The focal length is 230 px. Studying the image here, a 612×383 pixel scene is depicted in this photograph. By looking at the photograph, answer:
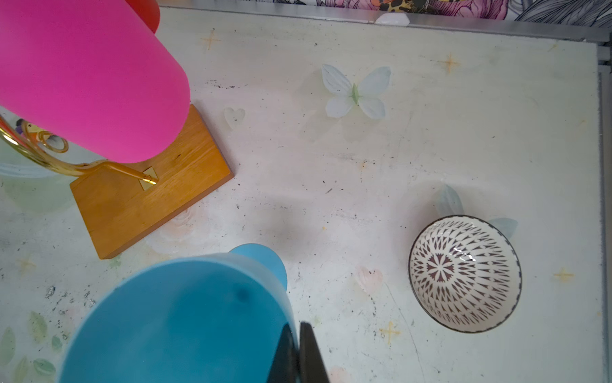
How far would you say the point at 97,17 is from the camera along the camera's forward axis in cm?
10.5

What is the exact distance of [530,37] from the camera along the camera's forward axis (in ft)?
1.198

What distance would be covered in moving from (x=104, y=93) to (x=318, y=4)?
0.407m

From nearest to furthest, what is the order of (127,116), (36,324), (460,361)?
1. (127,116)
2. (460,361)
3. (36,324)

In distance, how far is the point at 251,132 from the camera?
0.350 m

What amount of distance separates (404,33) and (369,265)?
33.4 cm

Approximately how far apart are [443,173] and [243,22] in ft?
1.258

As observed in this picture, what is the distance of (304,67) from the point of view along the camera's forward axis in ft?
1.208

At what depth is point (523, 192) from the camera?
32.0 centimetres

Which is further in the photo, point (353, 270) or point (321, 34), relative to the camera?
point (321, 34)

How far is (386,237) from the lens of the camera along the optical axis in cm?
31.3

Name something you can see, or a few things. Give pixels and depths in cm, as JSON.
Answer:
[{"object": "small bowl", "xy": [464, 272], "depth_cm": 28.5}]

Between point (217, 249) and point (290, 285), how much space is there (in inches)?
4.50

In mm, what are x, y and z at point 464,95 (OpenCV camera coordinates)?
(229, -129, 350)

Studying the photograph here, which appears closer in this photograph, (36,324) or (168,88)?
(168,88)

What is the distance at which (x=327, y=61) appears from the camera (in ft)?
1.211

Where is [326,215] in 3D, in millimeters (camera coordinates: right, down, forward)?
(28, 33, 321)

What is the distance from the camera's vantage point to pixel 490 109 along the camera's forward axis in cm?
34.5
